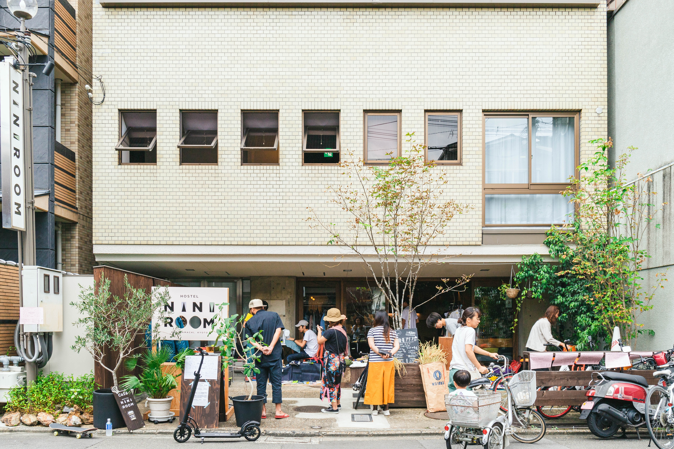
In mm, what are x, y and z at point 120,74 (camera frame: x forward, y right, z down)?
(12125, -4716, -3272)

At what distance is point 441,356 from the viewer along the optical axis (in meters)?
9.46

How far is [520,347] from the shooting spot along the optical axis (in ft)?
46.3

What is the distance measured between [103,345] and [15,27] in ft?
24.0

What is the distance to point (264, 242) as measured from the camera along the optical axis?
39.1 ft

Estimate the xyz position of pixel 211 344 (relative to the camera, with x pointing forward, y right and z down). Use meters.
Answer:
(13.24, -2.99, 2.86)

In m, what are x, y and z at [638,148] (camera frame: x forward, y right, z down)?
(11.70, 6.35, -1.59)

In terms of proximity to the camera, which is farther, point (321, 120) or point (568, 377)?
point (321, 120)

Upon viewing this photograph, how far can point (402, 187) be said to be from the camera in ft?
35.0

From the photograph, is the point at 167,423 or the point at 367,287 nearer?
the point at 167,423

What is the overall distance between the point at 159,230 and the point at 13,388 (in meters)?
4.17

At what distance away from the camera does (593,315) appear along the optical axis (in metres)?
11.3

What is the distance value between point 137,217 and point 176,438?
5799 mm

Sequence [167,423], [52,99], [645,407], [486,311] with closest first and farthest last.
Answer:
[645,407] → [167,423] → [52,99] → [486,311]

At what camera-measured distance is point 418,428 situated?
26.9 ft

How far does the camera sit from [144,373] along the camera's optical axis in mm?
8500

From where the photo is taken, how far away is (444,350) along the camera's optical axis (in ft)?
35.9

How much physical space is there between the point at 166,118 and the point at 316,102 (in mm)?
3277

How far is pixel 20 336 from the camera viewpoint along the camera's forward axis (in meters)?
8.79

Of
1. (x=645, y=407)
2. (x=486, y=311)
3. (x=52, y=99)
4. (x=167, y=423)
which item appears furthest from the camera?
(x=486, y=311)

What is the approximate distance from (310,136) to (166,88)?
3.32 m

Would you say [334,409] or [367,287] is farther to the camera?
[367,287]

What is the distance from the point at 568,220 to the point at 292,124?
6408 mm
